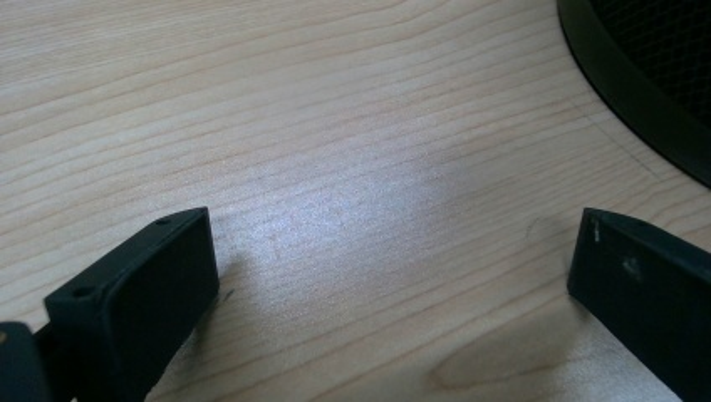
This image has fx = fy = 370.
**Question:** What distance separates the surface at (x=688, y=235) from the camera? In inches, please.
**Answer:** Roughly 4.1 inches from the viewpoint.

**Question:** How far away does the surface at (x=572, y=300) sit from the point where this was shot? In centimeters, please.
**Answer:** Depth: 9.5 centimeters.

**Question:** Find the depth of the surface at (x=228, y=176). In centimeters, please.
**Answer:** About 11.1 centimeters from the camera.

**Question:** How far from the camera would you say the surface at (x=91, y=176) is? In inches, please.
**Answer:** Roughly 4.4 inches.

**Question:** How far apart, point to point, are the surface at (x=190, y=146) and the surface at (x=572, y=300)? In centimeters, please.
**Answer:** Estimated: 12.0 centimeters.

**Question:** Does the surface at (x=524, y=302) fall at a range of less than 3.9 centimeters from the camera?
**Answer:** No.

